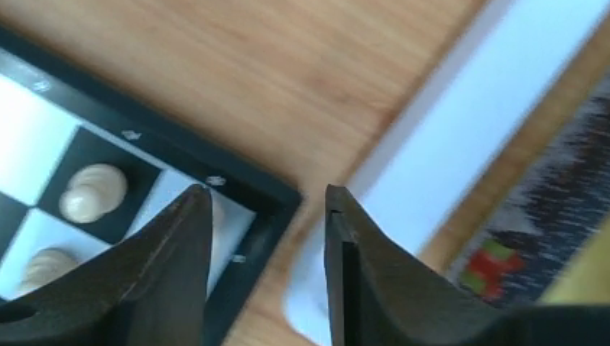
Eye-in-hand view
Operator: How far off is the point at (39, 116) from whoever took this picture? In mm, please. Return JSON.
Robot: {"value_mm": 197}
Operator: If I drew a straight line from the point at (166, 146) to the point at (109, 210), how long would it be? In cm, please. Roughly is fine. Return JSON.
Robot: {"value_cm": 3}
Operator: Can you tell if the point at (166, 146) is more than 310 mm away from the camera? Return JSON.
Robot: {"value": false}
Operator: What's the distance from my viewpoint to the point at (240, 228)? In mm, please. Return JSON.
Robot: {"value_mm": 214}
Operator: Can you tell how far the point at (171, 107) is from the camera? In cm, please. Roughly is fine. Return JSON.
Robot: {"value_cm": 22}
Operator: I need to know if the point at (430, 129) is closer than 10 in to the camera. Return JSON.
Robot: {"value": true}
